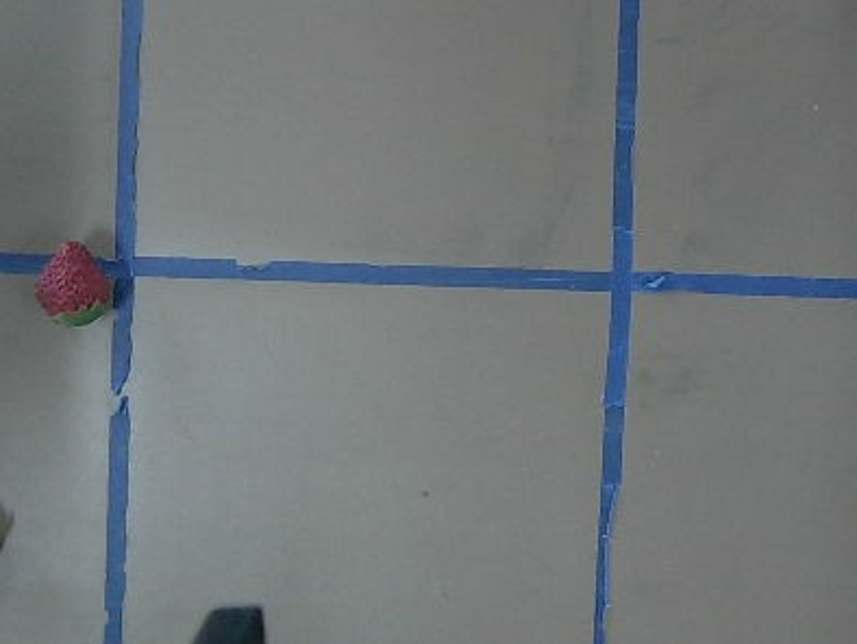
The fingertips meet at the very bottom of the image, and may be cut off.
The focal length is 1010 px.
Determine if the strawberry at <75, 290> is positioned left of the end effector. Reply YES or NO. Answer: YES
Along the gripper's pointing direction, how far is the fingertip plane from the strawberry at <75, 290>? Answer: Still 12.3 inches.
